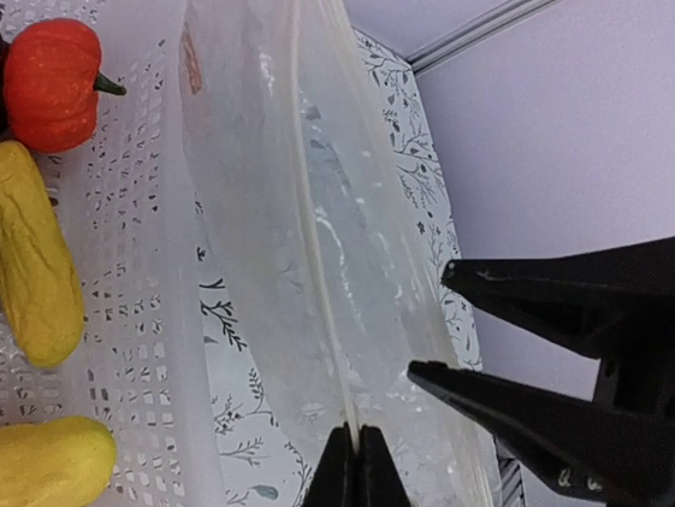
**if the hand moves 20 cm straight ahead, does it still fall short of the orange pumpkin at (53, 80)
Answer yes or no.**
no

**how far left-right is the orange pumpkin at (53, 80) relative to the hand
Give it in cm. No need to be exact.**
15 to the left

